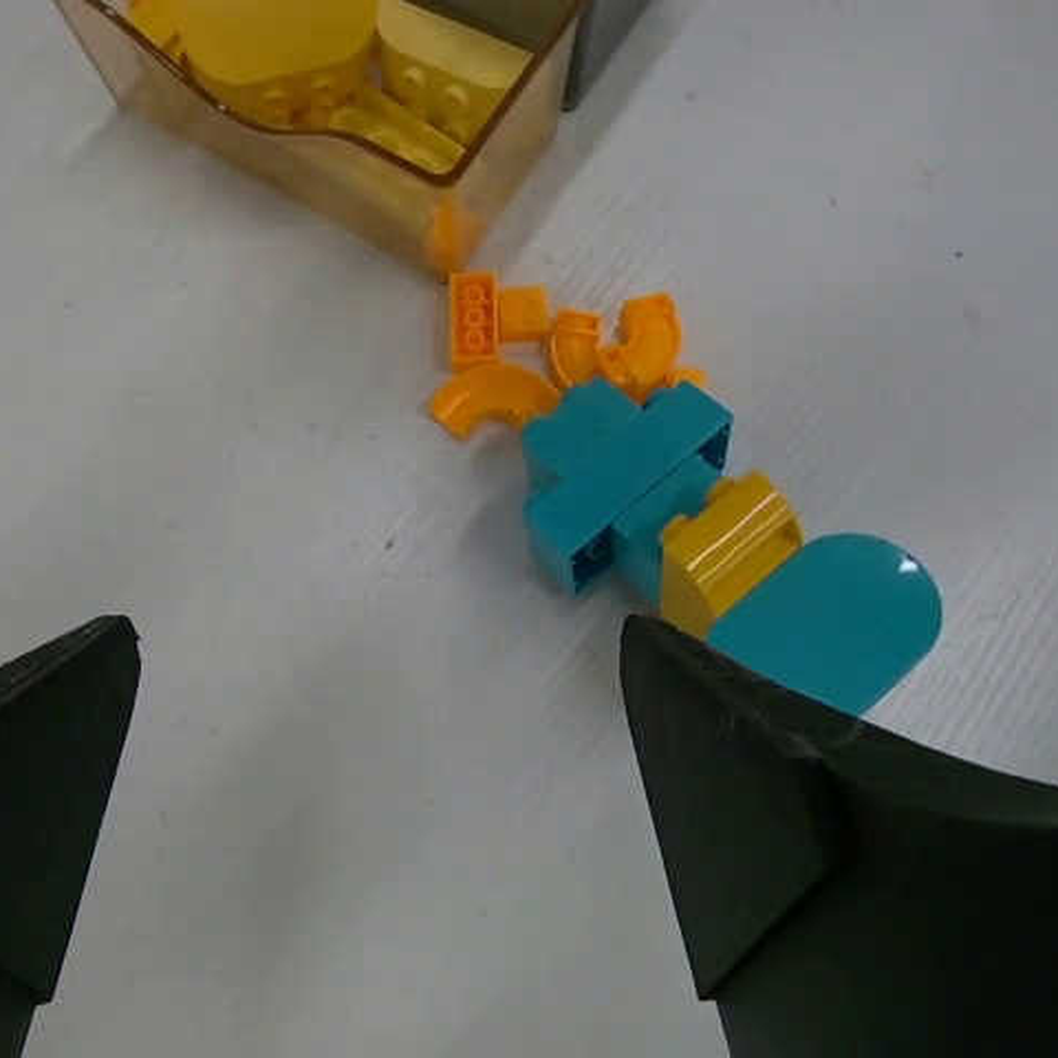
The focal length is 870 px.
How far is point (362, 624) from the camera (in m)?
0.276
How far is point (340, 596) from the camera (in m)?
0.278
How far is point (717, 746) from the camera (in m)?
0.102
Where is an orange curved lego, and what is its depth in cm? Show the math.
Pixel: (514, 395)
Endpoints: (430, 413), (550, 384)
Span in the image = √((550 − 430)² + (413 − 384)²) = 123 px
Real span ≈ 4.0 cm
Distance = focal length × real span / span in the image = 870 × 4.0 / 123 = 28.3 cm
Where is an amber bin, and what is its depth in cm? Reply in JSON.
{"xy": [430, 219], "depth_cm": 26.5}
